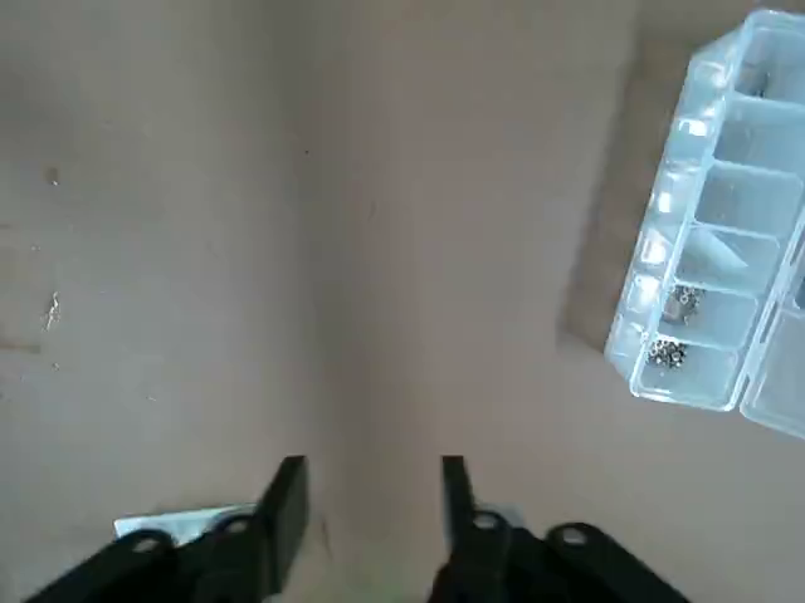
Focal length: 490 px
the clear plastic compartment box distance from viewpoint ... 523 mm.
